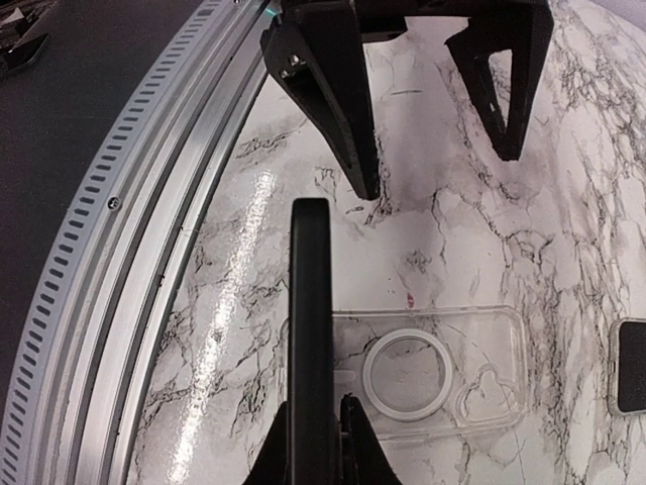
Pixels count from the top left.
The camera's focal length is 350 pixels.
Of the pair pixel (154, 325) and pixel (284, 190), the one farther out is pixel (284, 190).
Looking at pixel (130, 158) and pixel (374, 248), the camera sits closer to pixel (374, 248).
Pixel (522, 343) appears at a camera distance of 19.5cm.
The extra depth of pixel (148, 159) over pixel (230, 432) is 7.5cm.
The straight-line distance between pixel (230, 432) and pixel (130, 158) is 22.3cm.
